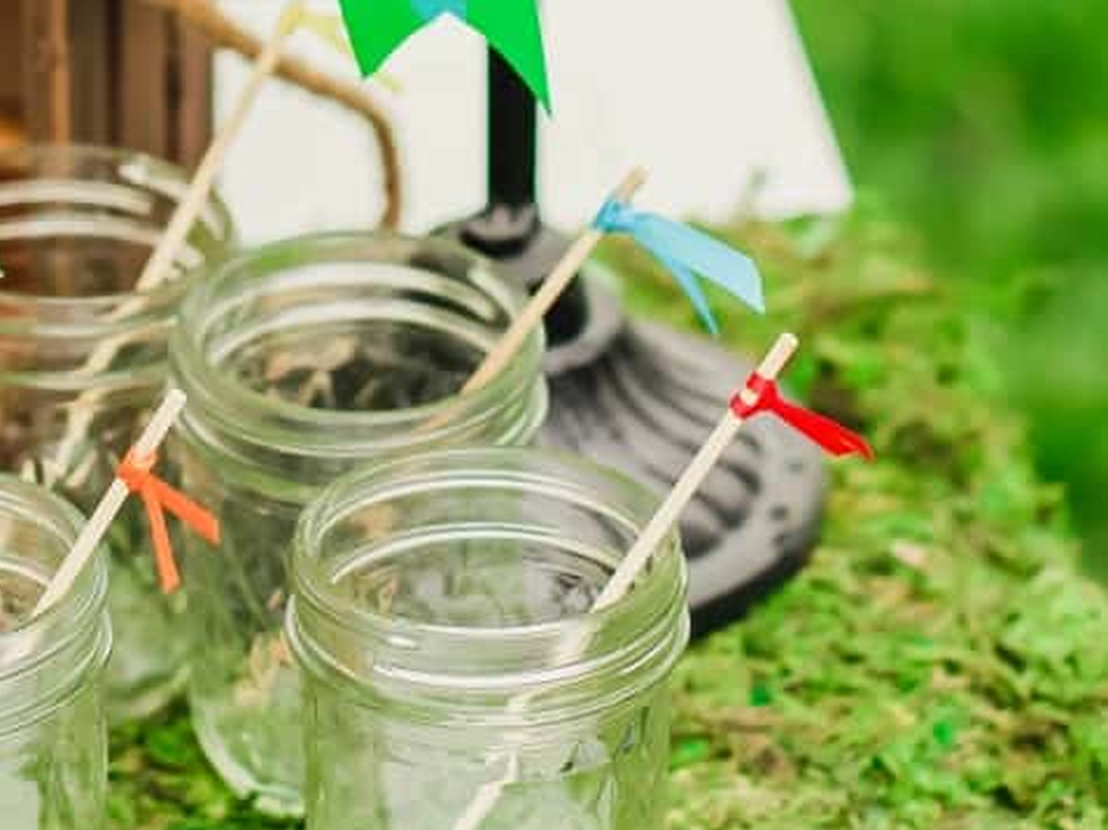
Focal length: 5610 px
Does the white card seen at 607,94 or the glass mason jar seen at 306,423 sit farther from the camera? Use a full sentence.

For the white card seen at 607,94 versus the glass mason jar seen at 306,423, the deeper object is the white card.

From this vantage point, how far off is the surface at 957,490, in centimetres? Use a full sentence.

The distance from the camera to the surface at 957,490 is 129.1 centimetres.

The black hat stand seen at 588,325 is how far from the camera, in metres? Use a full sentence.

In camera coordinates, the black hat stand seen at 588,325 has a depth of 1.273 metres.

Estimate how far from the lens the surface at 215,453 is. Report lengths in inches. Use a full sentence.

In camera coordinates, the surface at 215,453 has a depth of 44.7 inches.

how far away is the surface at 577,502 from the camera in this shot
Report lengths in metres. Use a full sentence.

The distance between the lens and the surface at 577,502 is 1.094 metres.

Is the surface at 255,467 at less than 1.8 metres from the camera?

Yep.

